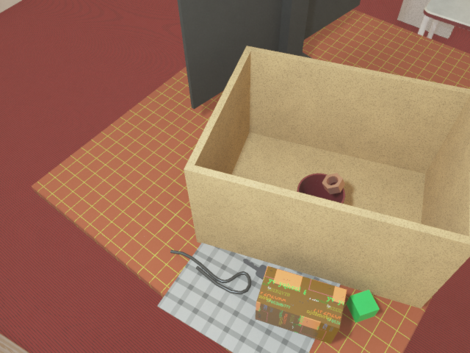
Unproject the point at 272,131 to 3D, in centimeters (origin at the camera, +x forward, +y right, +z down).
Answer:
(92.3, 8.2, -9.7)

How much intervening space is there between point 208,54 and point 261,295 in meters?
0.448

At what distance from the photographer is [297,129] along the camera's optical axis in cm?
89.4

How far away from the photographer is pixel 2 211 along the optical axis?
6.432 ft

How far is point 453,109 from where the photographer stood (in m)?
0.734

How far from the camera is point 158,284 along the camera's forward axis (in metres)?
0.745

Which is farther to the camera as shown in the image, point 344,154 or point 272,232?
point 344,154

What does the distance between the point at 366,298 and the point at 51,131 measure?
2007mm

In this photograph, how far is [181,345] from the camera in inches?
62.84

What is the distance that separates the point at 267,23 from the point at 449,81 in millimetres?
493

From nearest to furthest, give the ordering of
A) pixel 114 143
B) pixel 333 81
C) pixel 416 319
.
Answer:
pixel 416 319
pixel 333 81
pixel 114 143

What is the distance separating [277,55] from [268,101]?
113 mm

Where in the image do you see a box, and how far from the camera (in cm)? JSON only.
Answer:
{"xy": [300, 304], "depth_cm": 63.6}

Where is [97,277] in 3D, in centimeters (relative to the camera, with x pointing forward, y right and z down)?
(176.1, -56.6, 41.5)

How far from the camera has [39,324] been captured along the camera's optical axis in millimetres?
1650

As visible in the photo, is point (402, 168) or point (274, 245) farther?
point (402, 168)

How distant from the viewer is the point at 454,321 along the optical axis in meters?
1.633

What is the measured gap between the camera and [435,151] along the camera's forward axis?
32.31 inches
